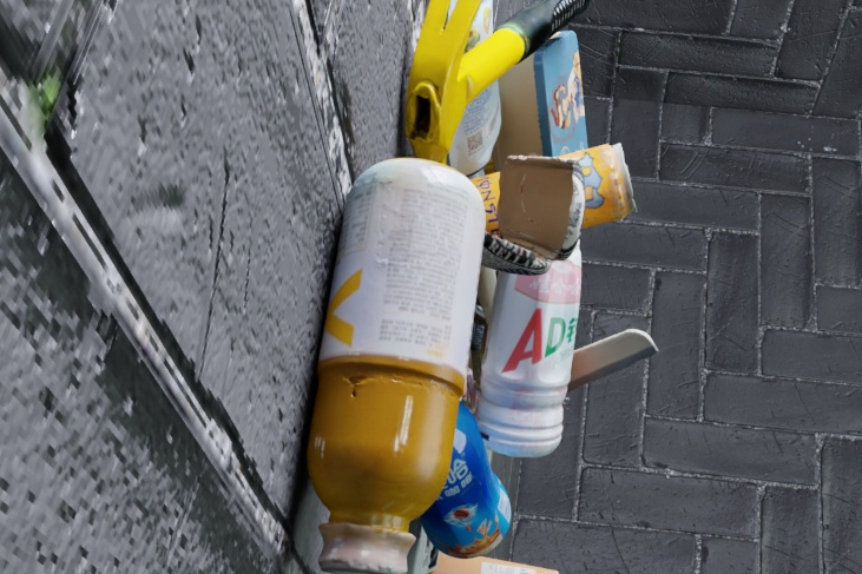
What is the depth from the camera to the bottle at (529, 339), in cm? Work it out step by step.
Edges: (577, 245), (547, 455)
True span parallel to the image plane ≈ 15.4 cm
Apparent span = √((577 − 547)² + (455 − 245)²) = 212 px
Focal length ≈ 1080 px
Distance = focal length × true span ÷ apparent span = 1080 × 15.4 ÷ 212 = 78.5 cm
